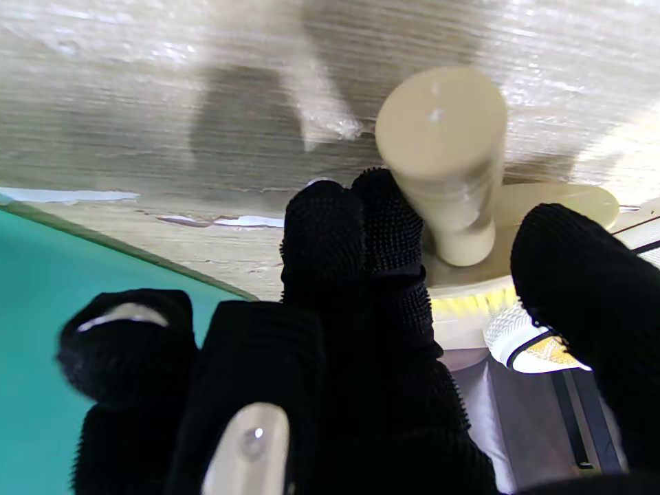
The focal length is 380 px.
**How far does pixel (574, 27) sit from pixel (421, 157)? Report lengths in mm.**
approx 42 mm

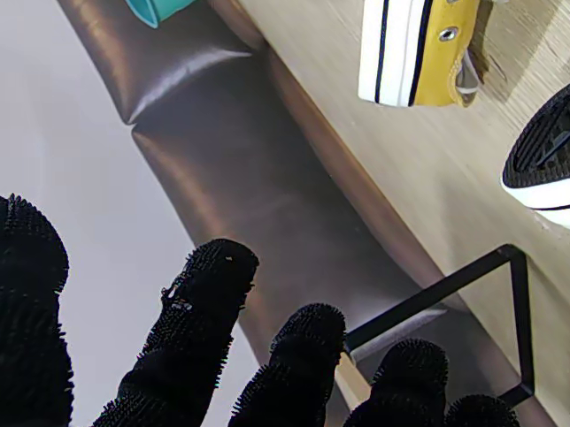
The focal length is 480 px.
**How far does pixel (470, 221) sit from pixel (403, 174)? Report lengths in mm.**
approx 94 mm

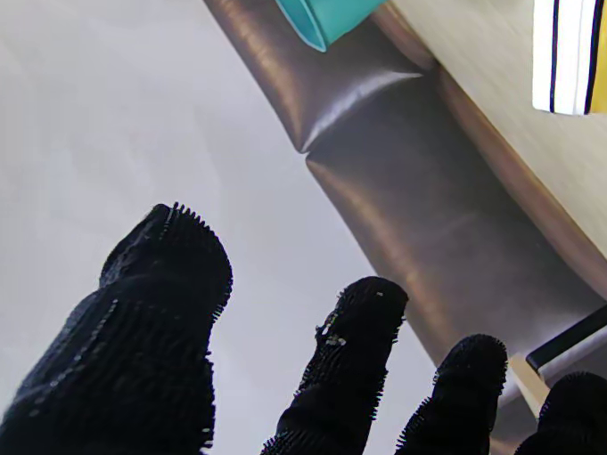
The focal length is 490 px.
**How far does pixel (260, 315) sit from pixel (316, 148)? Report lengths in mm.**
approx 237 mm

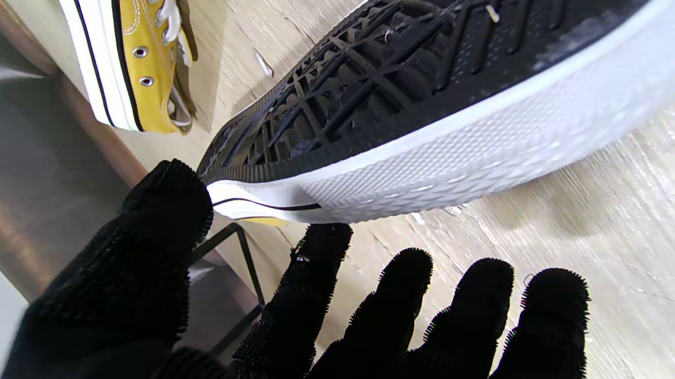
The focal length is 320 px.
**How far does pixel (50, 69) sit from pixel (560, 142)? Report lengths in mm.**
approx 709 mm

